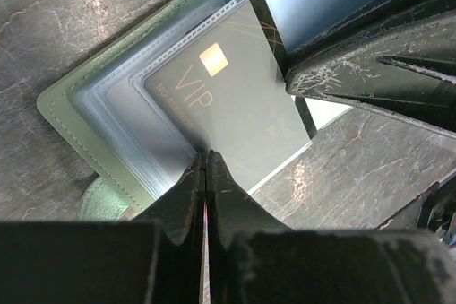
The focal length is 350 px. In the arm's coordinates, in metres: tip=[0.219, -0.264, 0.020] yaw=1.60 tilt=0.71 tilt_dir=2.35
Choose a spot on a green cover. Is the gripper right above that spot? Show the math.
Green cover: at (55, 101)
Spot straight below the gripper: (190, 150)
Gap right in the image ≈ -0.053 m
Gap up in the image ≈ 0.036 m
Image right, in the arm's axes = (cos(yaw), sin(yaw)) = (cos(1.60), sin(1.60)) = (-0.029, 1.000)
Image up, in the arm's axes = (-sin(yaw), cos(yaw)) = (-1.000, -0.029)
Move = gap right × image right + gap up × image up = -0.053 × (-0.029, 1.000) + 0.036 × (-1.000, -0.029) = (-0.034, -0.054) m
New position = tip + move = (0.219, -0.264) + (-0.034, -0.054) = (0.185, -0.318) m
Length of the move = √((-0.034)² + (-0.054)²) = 0.064 m
Lined up (within 0.02 m)? 0.064 ≥ 0.02, so no
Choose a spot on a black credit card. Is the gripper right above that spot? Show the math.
Black credit card: at (219, 89)
Spot straight below the gripper: (190, 150)
Gap right in the image ≈ 0.006 m
Gap up in the image ≈ 0.032 m
Image right, in the arm's axes = (cos(yaw), sin(yaw)) = (cos(1.60), sin(1.60)) = (-0.029, 1.000)
Image up, in the arm's axes = (-sin(yaw), cos(yaw)) = (-1.000, -0.029)
Move = gap right × image right + gap up × image up = 0.006 × (-0.029, 1.000) + 0.032 × (-1.000, -0.029) = (-0.032, 0.005) m
New position = tip + move = (0.219, -0.264) + (-0.032, 0.005) = (0.187, -0.259) m
Length of the move = √((-0.032)² + 0.005²) = 0.032 m
Lined up (within 0.02 m)? 0.032 ≥ 0.02, so no
